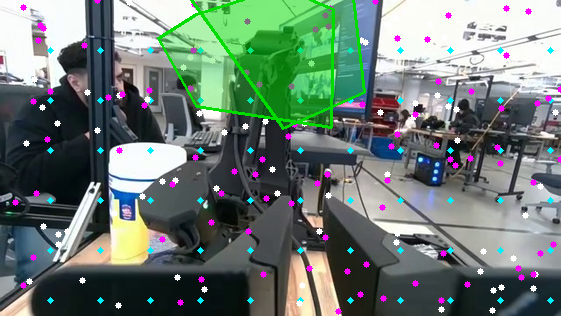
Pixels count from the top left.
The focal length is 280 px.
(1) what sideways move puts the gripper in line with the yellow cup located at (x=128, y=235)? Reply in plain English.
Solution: The lateral move that lines the hand up with the yellow cup located at (x=128, y=235) is 0.222 m to the left.
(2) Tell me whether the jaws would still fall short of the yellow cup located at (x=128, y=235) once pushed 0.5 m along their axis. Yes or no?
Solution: no
